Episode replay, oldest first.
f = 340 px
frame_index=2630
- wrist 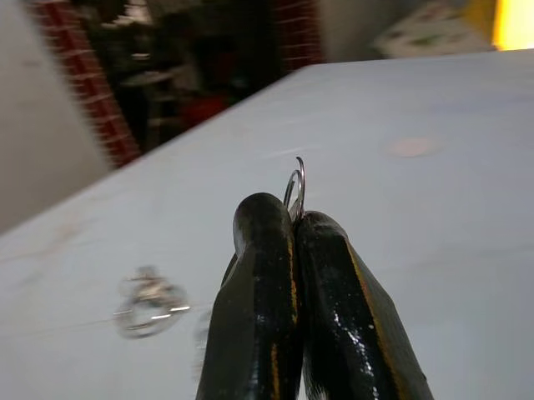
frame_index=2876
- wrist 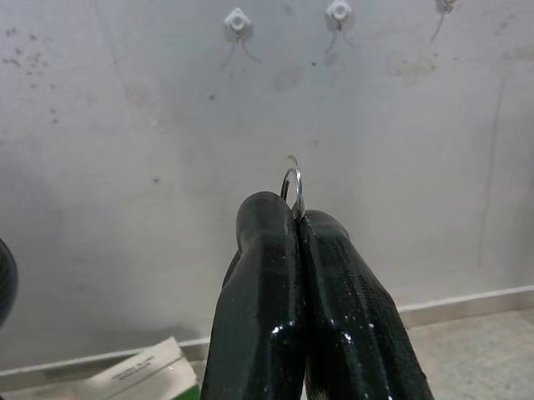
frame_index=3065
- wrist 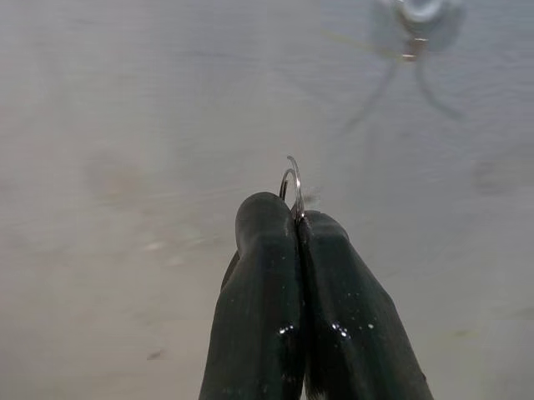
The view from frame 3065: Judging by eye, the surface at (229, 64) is 24.9 centimeters from the camera.
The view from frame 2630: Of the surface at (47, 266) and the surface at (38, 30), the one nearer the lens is the surface at (47, 266).
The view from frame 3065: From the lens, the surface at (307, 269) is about 6.8 centimeters away.
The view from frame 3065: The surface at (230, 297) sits 6.5 centimeters from the camera.
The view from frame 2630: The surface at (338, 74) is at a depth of 82.4 centimeters.
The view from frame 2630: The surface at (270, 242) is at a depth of 7.3 centimeters.
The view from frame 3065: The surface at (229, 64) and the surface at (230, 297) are 21.8 centimeters apart.
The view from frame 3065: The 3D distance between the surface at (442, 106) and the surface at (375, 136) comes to 5.3 centimeters.
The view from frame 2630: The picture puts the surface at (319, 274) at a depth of 6.5 centimeters.
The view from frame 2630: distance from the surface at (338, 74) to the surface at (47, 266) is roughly 71.9 centimeters
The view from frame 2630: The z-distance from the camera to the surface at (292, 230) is 8.5 centimeters.
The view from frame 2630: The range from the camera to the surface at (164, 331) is 22.6 centimeters.
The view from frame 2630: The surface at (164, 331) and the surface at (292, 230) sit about 17.9 centimeters from each other.
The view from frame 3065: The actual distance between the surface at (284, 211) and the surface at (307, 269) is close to 2.2 centimeters.
